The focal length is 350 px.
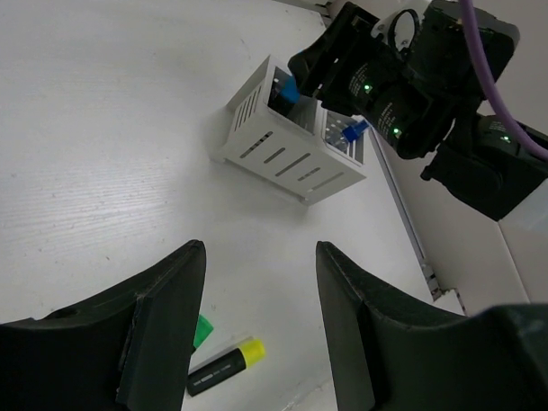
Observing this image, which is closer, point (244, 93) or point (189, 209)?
point (189, 209)

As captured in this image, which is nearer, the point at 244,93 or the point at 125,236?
the point at 125,236

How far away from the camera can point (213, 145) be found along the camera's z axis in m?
0.525

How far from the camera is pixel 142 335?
0.079 m

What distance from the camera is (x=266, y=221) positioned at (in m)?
0.536

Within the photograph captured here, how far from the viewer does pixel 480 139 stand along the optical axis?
274mm

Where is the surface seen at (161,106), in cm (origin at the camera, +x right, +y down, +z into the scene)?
(-15.8, -13.9, 49.3)

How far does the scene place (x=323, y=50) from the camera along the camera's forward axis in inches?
14.01

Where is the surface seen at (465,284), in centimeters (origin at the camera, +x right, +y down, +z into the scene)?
(40.6, 16.8, 73.9)

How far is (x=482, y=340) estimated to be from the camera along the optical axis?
3.7cm

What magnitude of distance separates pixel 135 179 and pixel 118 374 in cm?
40.4

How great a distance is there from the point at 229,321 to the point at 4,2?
47.1cm

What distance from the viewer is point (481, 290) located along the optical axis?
2.355 ft

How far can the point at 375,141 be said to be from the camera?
799 millimetres

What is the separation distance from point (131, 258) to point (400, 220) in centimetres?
54.2

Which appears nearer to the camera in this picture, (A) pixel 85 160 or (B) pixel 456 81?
(B) pixel 456 81

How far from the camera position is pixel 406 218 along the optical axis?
773 mm

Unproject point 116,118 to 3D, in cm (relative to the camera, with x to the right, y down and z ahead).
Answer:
(-20.2, -11.2, 45.0)

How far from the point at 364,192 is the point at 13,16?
1.964 ft

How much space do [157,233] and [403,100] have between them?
12.32 inches

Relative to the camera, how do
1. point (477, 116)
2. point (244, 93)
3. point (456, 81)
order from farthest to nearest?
point (244, 93), point (477, 116), point (456, 81)

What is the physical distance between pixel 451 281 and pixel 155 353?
2.638ft

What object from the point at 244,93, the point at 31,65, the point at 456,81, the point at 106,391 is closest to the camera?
the point at 106,391
